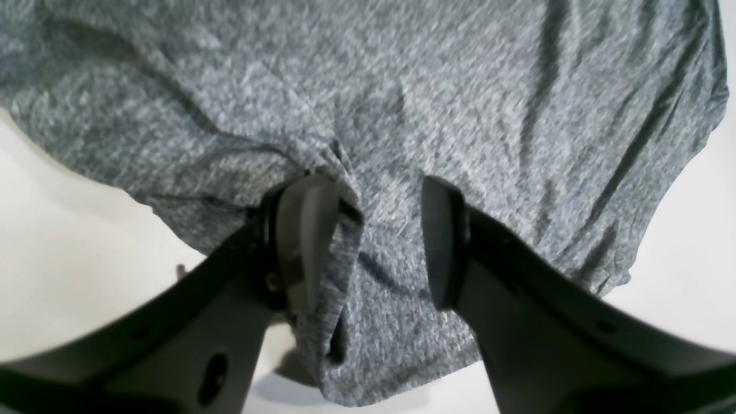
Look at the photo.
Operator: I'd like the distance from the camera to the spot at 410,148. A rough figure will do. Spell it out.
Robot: seventeen centimetres
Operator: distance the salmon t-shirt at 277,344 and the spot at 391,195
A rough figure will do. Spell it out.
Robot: not found
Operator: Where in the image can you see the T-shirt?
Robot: 402,87
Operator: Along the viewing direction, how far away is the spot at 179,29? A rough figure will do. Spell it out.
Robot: thirteen centimetres
